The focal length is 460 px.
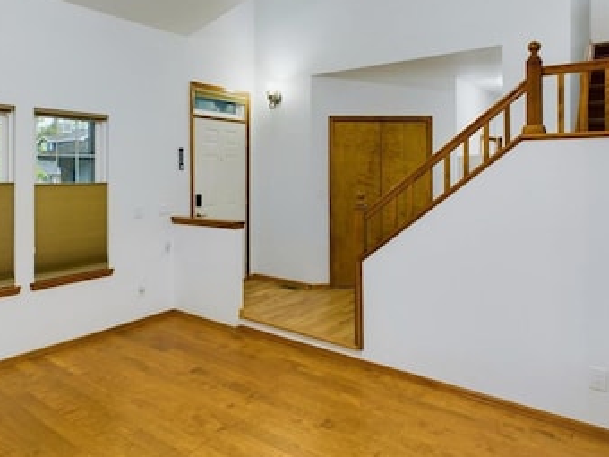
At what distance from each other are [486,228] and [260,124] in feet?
10.9

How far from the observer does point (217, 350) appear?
3954 mm

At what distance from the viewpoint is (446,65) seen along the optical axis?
15.8ft

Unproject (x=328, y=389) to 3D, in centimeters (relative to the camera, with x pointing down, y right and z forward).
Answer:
(109, 13, 339)

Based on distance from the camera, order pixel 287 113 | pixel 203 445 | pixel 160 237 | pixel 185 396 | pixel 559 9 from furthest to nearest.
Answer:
pixel 287 113 > pixel 160 237 > pixel 559 9 > pixel 185 396 > pixel 203 445

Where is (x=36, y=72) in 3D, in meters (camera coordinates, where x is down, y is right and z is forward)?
(-1.25, -2.17, 3.34)

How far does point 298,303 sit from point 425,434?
86.0 inches

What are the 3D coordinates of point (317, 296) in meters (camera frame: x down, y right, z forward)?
(0.71, 0.09, 5.24)

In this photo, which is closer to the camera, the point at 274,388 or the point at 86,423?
the point at 86,423

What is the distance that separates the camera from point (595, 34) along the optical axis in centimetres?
638

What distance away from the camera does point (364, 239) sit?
368cm

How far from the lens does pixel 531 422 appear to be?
3.14 metres

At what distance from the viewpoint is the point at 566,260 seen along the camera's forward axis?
2.99 m

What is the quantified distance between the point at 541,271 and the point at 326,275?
2867mm

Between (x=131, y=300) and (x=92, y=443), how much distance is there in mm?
1926

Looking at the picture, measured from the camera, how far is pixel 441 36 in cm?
436

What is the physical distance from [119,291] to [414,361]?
2.63 m

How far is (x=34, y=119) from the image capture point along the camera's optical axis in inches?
134

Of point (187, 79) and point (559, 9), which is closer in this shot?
point (559, 9)

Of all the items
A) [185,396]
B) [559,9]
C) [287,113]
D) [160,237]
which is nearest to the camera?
[185,396]

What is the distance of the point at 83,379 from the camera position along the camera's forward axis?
330cm

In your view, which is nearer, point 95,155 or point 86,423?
point 86,423

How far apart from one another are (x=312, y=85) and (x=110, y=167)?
2519 mm
